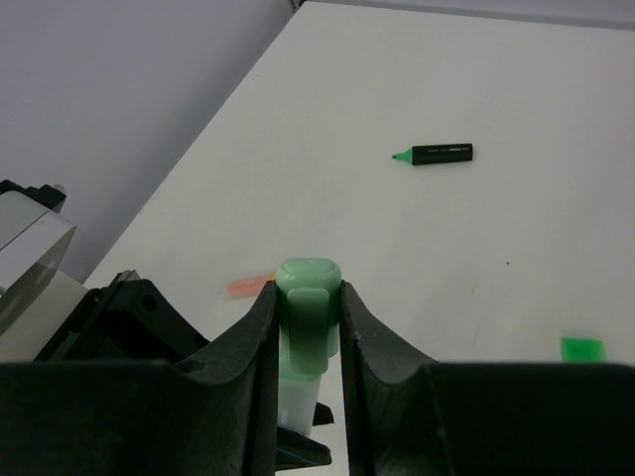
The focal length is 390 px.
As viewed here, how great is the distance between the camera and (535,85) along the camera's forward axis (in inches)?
19.70

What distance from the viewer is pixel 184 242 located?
0.58 metres

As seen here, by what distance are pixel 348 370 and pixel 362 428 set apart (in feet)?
0.10

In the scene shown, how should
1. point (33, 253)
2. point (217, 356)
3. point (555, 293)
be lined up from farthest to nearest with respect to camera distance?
1. point (555, 293)
2. point (33, 253)
3. point (217, 356)

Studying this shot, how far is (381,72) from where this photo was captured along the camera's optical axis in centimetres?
60.2

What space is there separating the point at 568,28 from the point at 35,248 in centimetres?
65.8

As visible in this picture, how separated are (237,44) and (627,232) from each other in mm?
689

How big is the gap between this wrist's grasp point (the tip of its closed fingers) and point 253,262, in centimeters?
38.5

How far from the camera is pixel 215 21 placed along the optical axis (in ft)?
2.25

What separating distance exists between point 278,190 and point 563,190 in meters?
0.36

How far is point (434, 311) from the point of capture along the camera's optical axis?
16.42 inches

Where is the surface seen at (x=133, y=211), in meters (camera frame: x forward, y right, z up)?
(0.705, -0.333, 0.050)

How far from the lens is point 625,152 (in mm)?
424

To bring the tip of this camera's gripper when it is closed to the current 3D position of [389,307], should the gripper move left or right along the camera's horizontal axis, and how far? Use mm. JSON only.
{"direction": "right", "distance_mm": 85}

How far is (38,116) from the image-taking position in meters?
0.54

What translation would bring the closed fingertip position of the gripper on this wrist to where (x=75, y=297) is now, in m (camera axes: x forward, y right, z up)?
(0.020, -0.103, -0.005)

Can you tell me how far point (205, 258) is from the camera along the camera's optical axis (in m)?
0.56

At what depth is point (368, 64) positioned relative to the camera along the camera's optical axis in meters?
0.62

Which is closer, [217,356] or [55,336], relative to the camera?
[217,356]

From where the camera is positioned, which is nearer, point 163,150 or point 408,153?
point 408,153

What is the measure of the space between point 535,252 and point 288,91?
45.7 centimetres

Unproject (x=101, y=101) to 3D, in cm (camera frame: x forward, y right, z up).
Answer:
(59.2, -32.9, 21.1)

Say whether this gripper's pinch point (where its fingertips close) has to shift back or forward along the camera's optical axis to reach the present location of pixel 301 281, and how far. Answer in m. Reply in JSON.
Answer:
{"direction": "back", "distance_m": 0.018}

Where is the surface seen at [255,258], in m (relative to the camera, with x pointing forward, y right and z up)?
(0.528, -0.082, -0.026)

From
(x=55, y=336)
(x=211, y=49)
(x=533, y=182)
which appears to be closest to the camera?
(x=55, y=336)

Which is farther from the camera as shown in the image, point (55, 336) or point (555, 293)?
point (555, 293)
